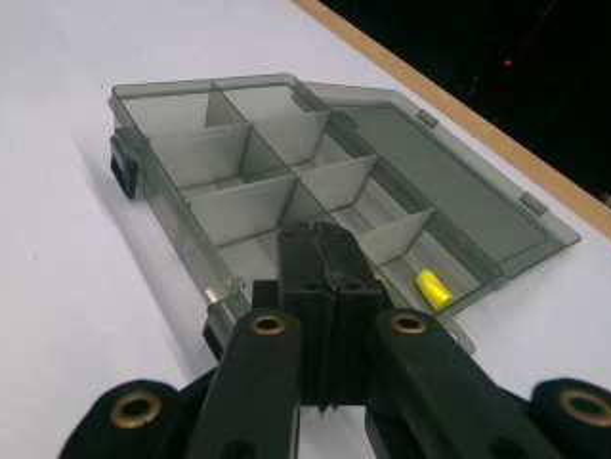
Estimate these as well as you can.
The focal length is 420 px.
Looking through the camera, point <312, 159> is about 0.30 m away.
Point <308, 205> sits 0.22 m from the camera.
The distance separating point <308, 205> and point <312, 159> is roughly 0.09 m.
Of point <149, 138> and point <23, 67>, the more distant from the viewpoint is point <23, 67>.
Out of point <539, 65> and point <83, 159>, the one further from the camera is point <539, 65>.
